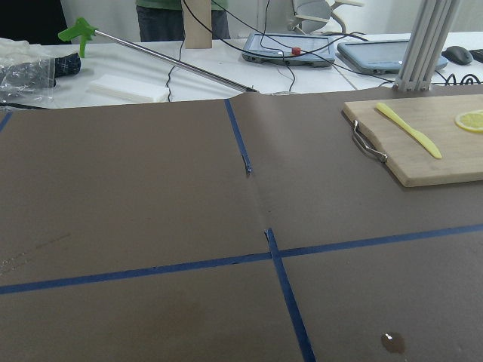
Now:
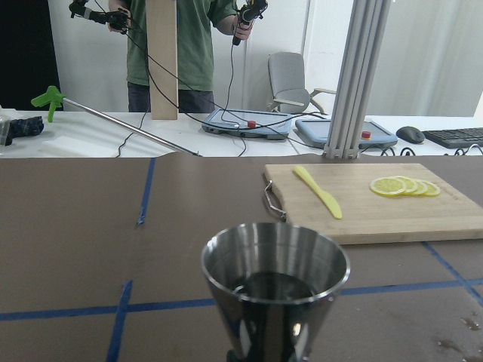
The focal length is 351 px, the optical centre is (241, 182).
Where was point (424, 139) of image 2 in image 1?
[472, 60]
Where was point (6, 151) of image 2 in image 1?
[53, 93]
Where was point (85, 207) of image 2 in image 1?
[189, 157]
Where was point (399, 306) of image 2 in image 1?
out of view
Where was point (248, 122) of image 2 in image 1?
[292, 49]
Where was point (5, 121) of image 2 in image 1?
[50, 62]
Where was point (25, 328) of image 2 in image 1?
[200, 278]
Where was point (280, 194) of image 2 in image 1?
[372, 134]
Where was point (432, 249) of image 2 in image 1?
out of view
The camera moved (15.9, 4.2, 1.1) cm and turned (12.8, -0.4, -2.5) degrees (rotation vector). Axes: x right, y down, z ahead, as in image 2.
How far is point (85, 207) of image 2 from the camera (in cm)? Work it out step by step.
In image 1: (189, 157)
Lens distortion: small
With the camera's turn undone = (189, 157) rotated by (-12.8, 0.4, 2.5) degrees = (191, 234)
Disparity in x = 191 − 85 = 106 px
Pixels from centre = 191 − 241 = -50 px
Depth = (focal length × move right − pixels from centre × move ahead) / disparity = (351 × 15.9 − (-50) × 1.1) / 106 = (5580.9 − (-55)) / 106 = 5635.9 / 106 = 53.2 cm
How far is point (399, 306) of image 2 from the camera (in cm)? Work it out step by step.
In image 1: out of view, so can't triangulate
Depth by eye ≈ 38.6 cm
